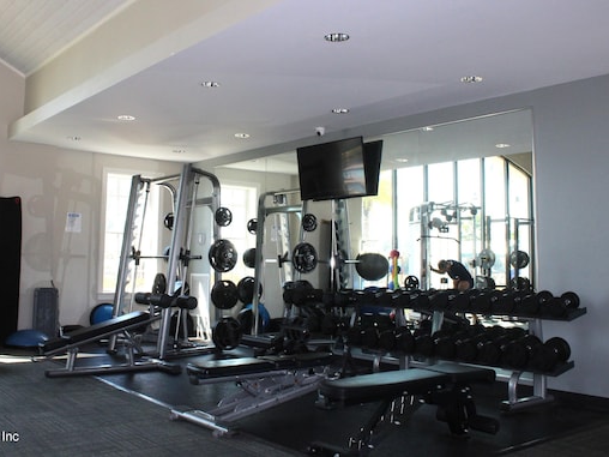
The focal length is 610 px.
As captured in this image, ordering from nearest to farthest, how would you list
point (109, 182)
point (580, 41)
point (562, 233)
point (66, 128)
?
1. point (580, 41)
2. point (562, 233)
3. point (66, 128)
4. point (109, 182)

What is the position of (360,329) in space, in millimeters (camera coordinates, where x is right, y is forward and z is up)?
(427, 4712, -774)

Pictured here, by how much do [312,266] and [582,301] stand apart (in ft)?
8.14

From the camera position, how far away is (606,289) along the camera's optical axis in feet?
13.4

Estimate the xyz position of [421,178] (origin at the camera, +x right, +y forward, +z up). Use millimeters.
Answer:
(999, 5267, 431)

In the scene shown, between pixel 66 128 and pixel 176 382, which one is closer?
pixel 176 382

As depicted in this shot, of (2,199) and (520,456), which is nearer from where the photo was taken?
(520,456)

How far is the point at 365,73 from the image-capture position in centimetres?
416

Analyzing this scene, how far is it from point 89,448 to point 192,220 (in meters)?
3.30

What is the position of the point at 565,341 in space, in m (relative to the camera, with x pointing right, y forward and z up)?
(1.66, 3.95, -0.72)

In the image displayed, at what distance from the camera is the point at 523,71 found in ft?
13.4

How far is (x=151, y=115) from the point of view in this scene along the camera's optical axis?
5.37 metres

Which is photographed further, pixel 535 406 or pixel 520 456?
pixel 535 406

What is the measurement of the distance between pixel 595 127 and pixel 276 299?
363 centimetres

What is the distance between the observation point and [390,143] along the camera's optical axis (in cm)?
549

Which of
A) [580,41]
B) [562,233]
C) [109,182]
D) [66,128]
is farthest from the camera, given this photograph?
[109,182]

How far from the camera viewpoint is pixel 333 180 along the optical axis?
18.1 feet

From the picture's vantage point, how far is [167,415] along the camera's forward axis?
11.6ft

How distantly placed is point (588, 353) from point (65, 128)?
5010 millimetres

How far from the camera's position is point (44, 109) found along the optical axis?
5.73 meters

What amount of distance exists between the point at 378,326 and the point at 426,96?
5.96 ft

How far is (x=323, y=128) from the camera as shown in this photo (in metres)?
5.82

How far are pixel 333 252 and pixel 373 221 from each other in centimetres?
48
